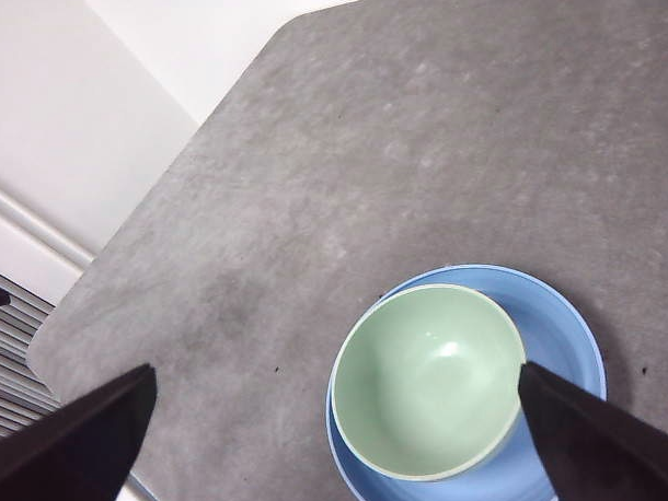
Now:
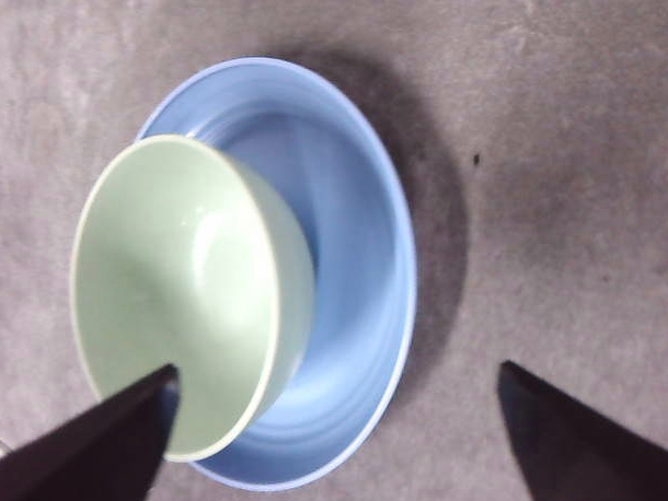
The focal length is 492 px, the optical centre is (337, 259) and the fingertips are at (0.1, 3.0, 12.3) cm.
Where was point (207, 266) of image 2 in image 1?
[427, 371]
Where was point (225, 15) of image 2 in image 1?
[475, 242]
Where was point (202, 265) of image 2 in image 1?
[423, 369]
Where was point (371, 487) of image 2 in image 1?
out of view
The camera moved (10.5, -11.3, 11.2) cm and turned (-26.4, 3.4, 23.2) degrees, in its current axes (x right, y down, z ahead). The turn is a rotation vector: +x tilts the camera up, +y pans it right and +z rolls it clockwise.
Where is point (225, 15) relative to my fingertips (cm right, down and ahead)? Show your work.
In image 1: (475, 242)
Lens distortion: small
With the camera's turn undone = (475, 242) rotated by (26.4, -3.4, -23.2) degrees = (393, -57)
Parallax in x = 393 - 225 = 168 px
Pixels from centre = 393 - 337 = 56 px
Depth = (focal length × move right - pixels from centre × move ahead) / parallax = (492 × 10.5 - 56 × 11.2) / 168 = (5166 - 627.2) / 168 = 4538.8 / 168 = 27.0 cm
Right of the camera = (x - centre x) × depth / focal length = (225 - 337) × 27.0 / 492 = -6.1 cm
Down from the camera = (y - centre y) × depth / focal length = (15 - 259) × 27.0 / 492 = -13.4 cm
Offset = (right, down, depth) - fingertips = (-6.1, -13.4, 27.0) - (0.1, 3.0, 12.3) = (-6.2, -16.4, 14.7) cm
Between the fingers? no
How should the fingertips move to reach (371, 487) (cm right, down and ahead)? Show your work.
In image 1: out of view, so can't triangulate
Depth ≈ 22.6 cm
Right of the camera = (x - centre x) × depth / focal length = (371 - 337) × 22.6 / 492 = 1.6 cm
Down from the camera = (y - centre y) × depth / focal length = (487 - 259) × 22.6 / 492 = 10.5 cm
Offset = (right, down, depth) - fingertips = (1.6, 10.5, 22.6) - (0.1, 3.0, 12.3) = (1.5, 7.5, 10.3) cm
Between the fingers? no
